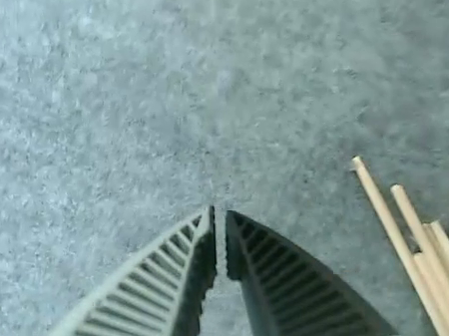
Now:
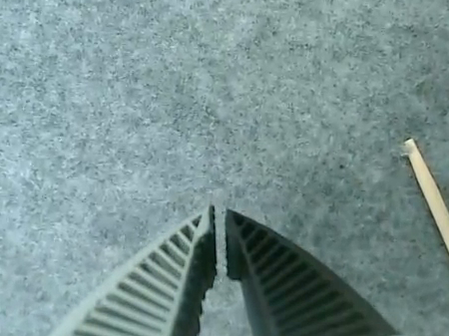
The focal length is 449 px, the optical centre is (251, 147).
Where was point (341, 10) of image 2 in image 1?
[298, 61]
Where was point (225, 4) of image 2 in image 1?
[208, 61]
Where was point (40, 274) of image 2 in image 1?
[79, 277]
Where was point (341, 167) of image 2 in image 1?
[305, 181]
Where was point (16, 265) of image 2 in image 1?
[61, 271]
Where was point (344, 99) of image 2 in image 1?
[304, 129]
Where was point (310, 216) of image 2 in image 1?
[284, 221]
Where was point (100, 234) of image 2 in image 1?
[123, 244]
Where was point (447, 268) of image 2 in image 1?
[391, 254]
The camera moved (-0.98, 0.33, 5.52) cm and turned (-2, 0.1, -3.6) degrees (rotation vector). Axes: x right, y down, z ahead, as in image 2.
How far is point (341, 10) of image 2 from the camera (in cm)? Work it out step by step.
Same point in image 1: (298, 61)
Lens distortion: small
Without the rotation = (298, 61) rotated by (2, -0.1, 3.6) degrees = (303, 48)
Disparity in x = 303 − 341 = -38 px
Pixels from centre = 303 − 251 = 52 px
Depth = (focal length × move right − pixels from centre × move ahead) ÷ disparity = (449 × (-0.98) − 52 × 5.52) ÷ (-38) = (-440.02 − 287.04) ÷ (-38) = -727.06 ÷ (-38) = 19.1 cm
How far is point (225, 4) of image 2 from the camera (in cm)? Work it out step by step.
Same point in image 1: (208, 61)
Lens distortion: small
Without the rotation = (208, 61) rotated by (2, -0.1, 3.6) degrees = (213, 42)
Disparity in y = 42 − 4 = 38 px
Pixels from centre = 42 − 147 = -105 px
Depth = (focal length × move down − pixels from centre × move ahead) ÷ disparity = (449 × 0.33 − (-105) × 5.52) ÷ 38 = (148.17 − (-579.6)) ÷ 38 = 727.77 ÷ 38 = 19.2 cm
